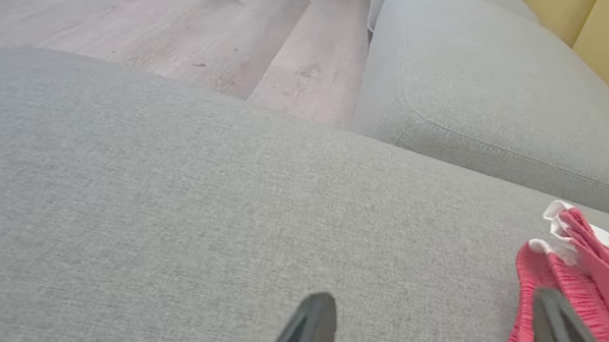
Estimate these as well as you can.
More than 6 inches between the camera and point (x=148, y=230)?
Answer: yes
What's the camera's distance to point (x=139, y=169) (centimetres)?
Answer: Close to 32.2 centimetres.
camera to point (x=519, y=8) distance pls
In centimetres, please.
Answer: Somewhere near 172.8 centimetres.
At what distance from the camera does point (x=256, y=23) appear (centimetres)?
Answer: 188.6 centimetres, roughly.
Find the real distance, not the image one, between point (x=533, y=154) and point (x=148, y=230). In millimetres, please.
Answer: Just about 519 millimetres.
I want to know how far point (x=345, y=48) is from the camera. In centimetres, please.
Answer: Depth: 194.9 centimetres.
